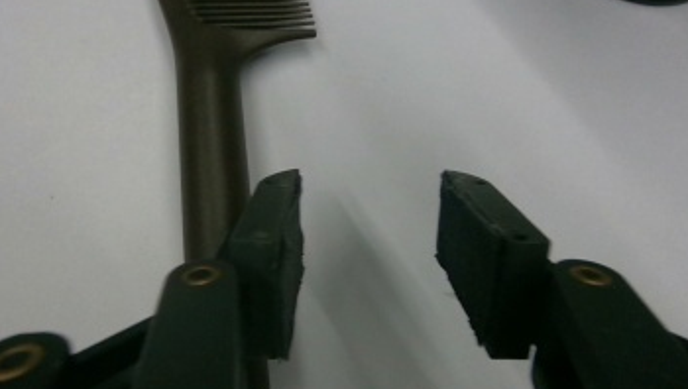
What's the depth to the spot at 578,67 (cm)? approximately 15.6 cm
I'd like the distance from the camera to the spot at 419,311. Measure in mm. approximately 130 mm
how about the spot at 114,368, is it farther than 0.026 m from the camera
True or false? true
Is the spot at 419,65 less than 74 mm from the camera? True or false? false
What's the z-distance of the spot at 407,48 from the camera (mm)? approximately 151 mm
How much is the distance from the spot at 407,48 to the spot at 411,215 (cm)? approximately 6.0 cm
